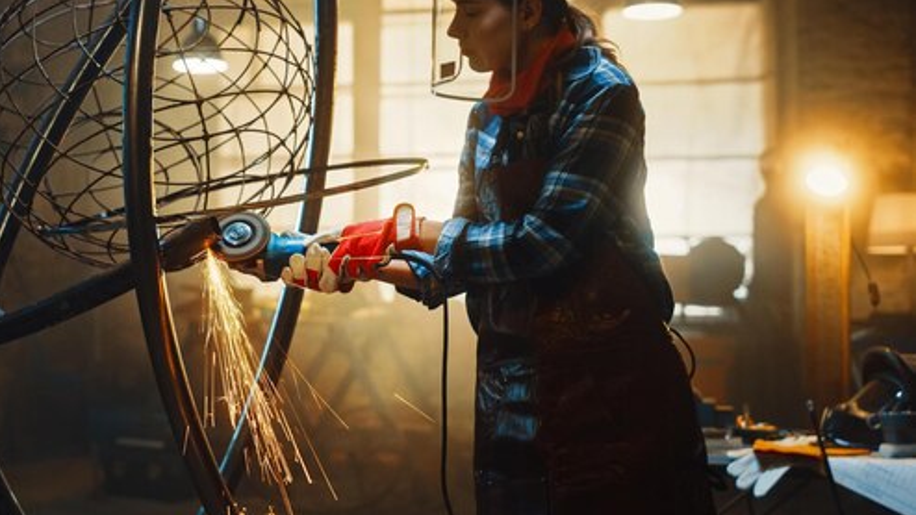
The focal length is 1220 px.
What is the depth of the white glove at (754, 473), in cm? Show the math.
Endpoints: (728, 464), (778, 483)
Real span ~ 16.1 cm
Apparent span = sqrt((778 - 728)**2 + (483 - 464)**2) = 53 px
Distance = focal length * real span / apparent span = 1220 * 16.1 / 53 = 370.6 cm
